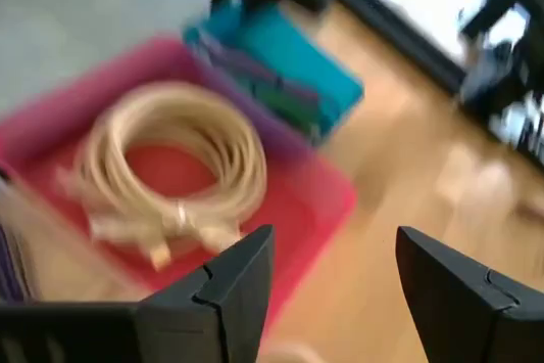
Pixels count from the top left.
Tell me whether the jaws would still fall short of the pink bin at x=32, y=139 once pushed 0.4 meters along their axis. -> no
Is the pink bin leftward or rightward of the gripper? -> Should be left.
